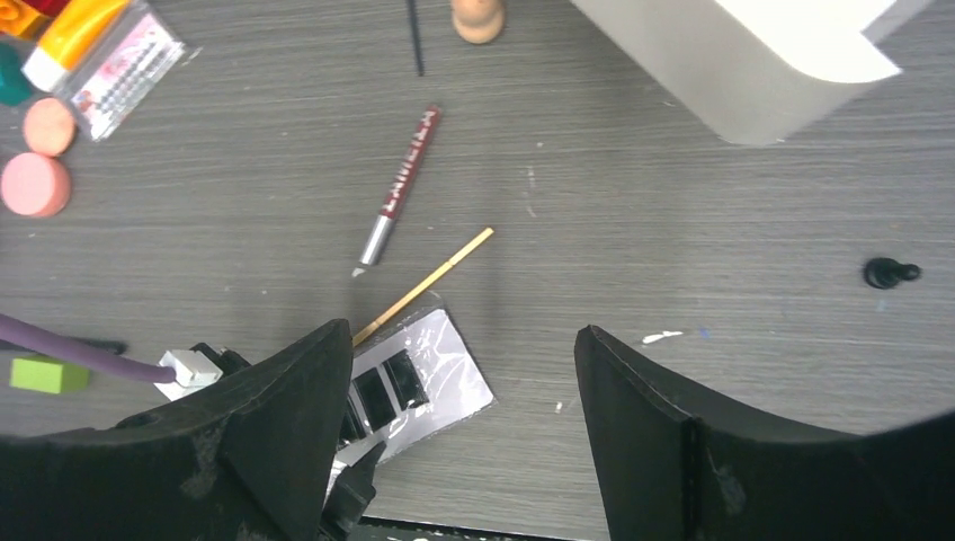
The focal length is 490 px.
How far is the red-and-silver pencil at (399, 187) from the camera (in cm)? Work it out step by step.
Actual size ~ 13.9 cm
Opposite edges: (362, 272), (436, 106)
Apparent size = sqrt((436 - 362)**2 + (272 - 106)**2) = 182 px
Depth = focal length * actual size / apparent size = 490 * 13.9 / 182 = 37.4 cm
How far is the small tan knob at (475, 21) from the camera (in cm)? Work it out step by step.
Actual size ~ 3.7 cm
Opposite edges: (453, 21), (503, 21)
Apparent size = 503 - 453 = 50 px
Depth = focal length * actual size / apparent size = 490 * 3.7 / 50 = 36.3 cm
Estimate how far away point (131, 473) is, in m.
0.053
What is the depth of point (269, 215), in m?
0.399
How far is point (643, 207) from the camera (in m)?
0.350
